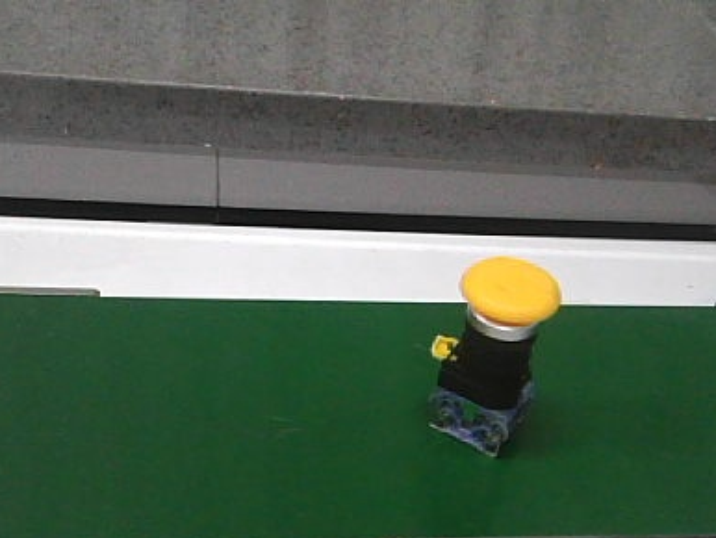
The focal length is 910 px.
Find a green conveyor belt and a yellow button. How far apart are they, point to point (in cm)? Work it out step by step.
Green conveyor belt: pixel (47, 422), depth ~ 36.6 cm
Yellow button: pixel (512, 292), depth ~ 33.7 cm
Difference across the image ~ 18.9 cm
Depth difference = 36.6 - 33.7 = 2.9 cm
Distance = sqrt(difference across the image**2 + depth difference**2) = sqrt(18.9**2 + 2.9**2) = 19.1 cm
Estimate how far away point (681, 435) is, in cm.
39.8
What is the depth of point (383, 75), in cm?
57.6
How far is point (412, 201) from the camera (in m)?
0.622
